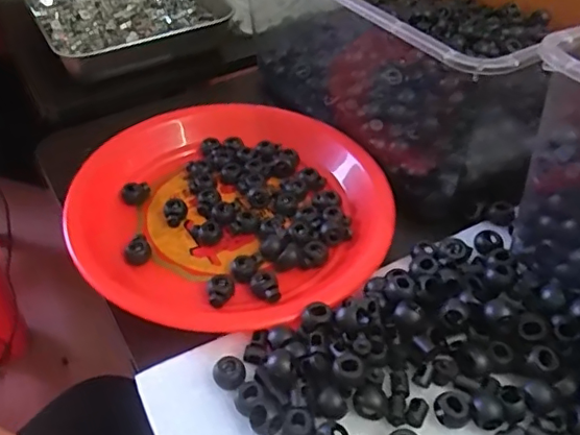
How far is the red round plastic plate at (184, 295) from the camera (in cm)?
43.4
